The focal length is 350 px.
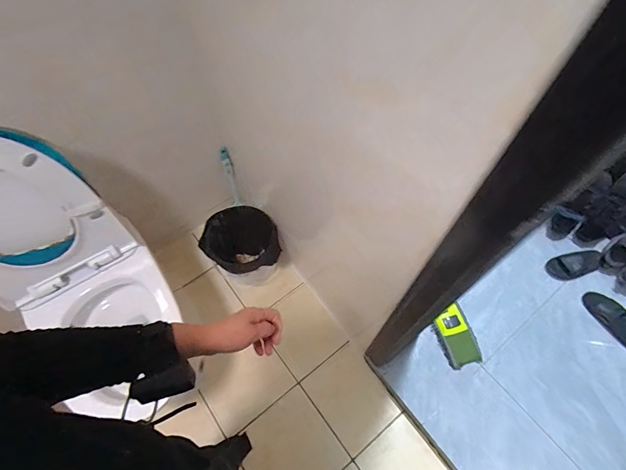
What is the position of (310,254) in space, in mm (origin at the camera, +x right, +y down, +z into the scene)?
(-9, 81, 1448)

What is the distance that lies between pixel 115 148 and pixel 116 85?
301mm

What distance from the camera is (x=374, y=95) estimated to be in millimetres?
1055

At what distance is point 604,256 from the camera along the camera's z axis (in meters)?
1.41

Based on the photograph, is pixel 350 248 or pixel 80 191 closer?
pixel 80 191

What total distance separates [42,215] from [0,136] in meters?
0.21

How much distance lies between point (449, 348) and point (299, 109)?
0.99 m

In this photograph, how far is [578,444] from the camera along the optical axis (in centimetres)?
113.4

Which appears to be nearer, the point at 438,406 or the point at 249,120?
the point at 249,120

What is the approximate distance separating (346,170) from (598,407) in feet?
3.88

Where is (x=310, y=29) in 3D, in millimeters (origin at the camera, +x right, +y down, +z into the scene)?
(-6, -456, 777)

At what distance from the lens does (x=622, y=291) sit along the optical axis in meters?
1.38

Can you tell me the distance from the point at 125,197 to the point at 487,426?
1.43m

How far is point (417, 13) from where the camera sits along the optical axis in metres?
0.94

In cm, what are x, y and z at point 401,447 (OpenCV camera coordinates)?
(30.5, 73.2, 120.8)

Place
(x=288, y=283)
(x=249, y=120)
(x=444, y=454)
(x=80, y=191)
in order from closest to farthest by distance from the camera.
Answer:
1. (x=80, y=191)
2. (x=249, y=120)
3. (x=444, y=454)
4. (x=288, y=283)

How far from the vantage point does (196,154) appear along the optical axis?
1238mm

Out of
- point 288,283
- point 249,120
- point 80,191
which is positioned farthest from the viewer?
point 288,283

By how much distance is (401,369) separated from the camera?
1279mm

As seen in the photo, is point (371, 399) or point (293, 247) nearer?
point (371, 399)

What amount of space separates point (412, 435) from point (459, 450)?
159 millimetres

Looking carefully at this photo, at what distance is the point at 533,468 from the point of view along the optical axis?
114.1 centimetres

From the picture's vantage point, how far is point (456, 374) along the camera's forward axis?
4.106 feet
